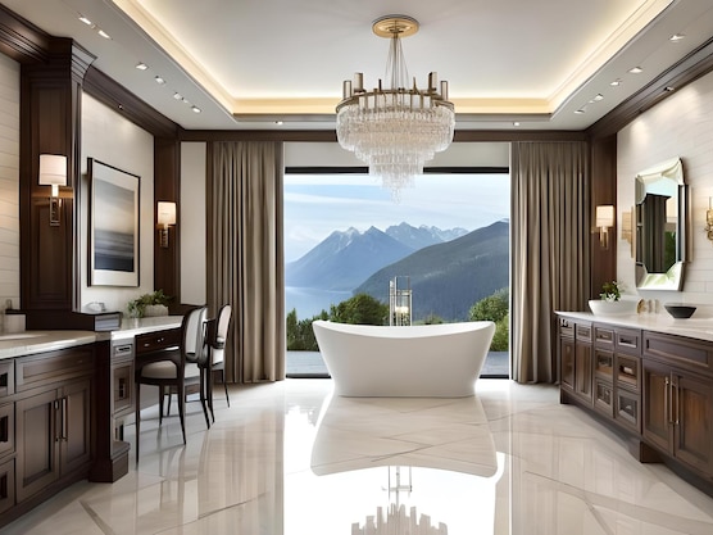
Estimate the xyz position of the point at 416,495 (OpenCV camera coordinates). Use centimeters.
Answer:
(32, 123, 342)

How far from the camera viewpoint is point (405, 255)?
1286 centimetres

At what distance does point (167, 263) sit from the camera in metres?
6.82

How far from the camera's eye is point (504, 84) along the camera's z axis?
609 centimetres

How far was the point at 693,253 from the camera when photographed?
4.83 m

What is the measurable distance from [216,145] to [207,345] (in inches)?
108

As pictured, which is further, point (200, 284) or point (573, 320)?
point (200, 284)

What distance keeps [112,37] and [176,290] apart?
317 cm

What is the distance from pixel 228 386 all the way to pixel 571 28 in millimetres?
4788

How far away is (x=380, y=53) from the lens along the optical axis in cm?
522

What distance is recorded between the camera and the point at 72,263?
13.8ft

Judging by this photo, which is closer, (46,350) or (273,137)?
(46,350)

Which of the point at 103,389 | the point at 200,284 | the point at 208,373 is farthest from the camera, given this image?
the point at 200,284

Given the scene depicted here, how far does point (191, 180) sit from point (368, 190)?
6.09 meters

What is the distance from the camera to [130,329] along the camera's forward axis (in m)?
4.25

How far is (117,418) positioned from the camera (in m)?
3.97

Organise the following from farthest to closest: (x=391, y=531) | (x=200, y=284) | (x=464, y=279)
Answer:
(x=464, y=279)
(x=200, y=284)
(x=391, y=531)

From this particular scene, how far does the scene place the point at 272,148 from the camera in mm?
7080

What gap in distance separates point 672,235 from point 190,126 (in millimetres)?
4825

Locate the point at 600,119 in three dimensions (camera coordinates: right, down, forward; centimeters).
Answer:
(250, -151, 650)

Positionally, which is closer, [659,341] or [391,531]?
[391,531]

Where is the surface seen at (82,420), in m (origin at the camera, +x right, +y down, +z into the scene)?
(-1.57, 0.88, 3.67)

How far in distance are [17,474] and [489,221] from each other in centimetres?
1064
